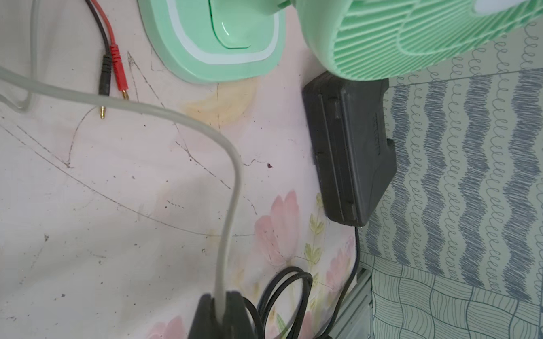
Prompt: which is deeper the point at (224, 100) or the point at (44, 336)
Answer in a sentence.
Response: That would be the point at (224, 100).

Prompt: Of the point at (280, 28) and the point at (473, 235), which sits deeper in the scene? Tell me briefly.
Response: the point at (473, 235)

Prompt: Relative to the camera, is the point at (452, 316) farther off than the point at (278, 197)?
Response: Yes

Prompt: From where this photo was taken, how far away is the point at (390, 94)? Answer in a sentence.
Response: It's about 604 millimeters away.

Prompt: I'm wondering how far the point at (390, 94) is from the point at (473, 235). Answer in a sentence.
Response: It comes to 284 millimeters.

